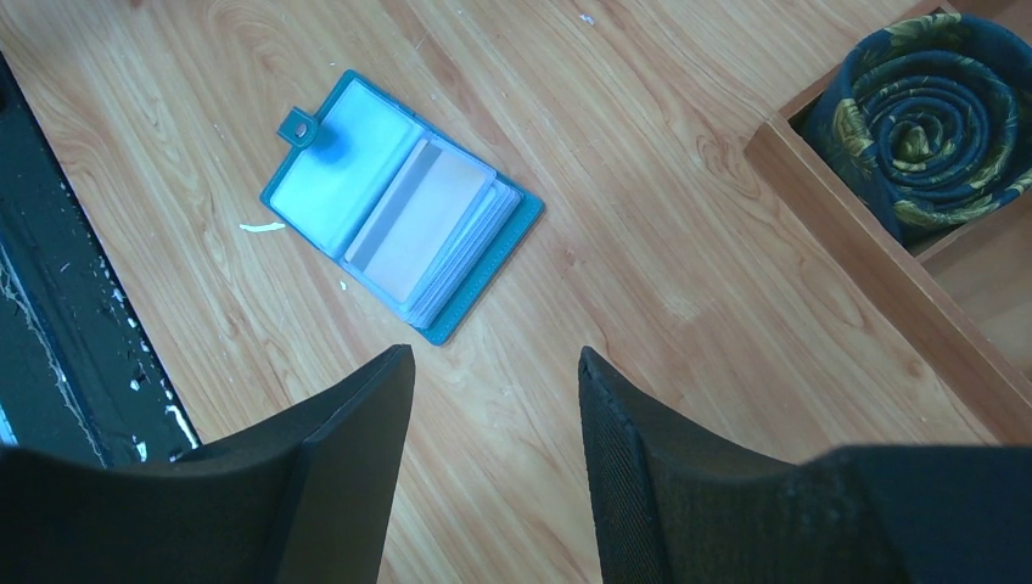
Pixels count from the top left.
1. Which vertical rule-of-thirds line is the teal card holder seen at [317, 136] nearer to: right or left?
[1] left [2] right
1
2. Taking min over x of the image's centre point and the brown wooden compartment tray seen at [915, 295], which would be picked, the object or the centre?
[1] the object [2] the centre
2
